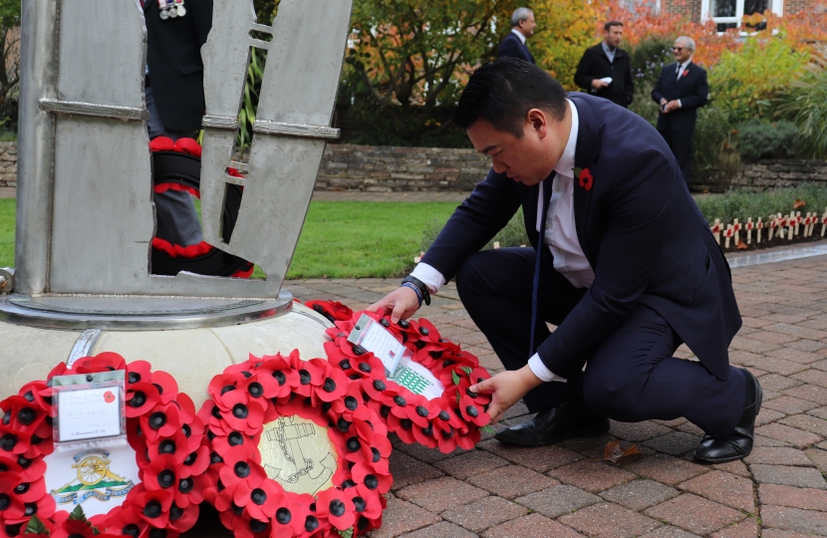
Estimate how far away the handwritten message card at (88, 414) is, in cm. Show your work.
Edges: (57, 412), (120, 412)
True span ≈ 14.3 cm
Span in pixels = 120 - 57 = 63 px
Focal length ≈ 880 px
Depth = focal length * true span / span in pixels = 880 * 14.3 / 63 = 199.7 cm
